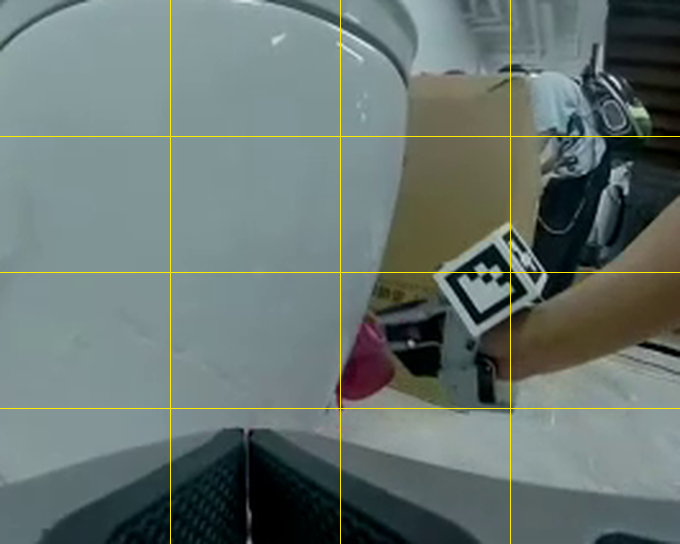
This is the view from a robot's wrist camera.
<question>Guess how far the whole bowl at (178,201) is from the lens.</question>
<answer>around 7.2 inches</answer>
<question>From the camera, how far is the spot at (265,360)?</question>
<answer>around 8.9 inches</answer>
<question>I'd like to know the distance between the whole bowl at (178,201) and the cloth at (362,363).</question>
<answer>around 11.3 inches</answer>
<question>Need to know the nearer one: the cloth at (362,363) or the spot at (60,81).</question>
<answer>the spot at (60,81)</answer>
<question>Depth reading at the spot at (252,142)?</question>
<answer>around 7.3 inches</answer>
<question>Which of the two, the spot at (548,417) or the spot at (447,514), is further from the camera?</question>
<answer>the spot at (548,417)</answer>
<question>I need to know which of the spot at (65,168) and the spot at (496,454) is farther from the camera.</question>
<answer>the spot at (496,454)</answer>
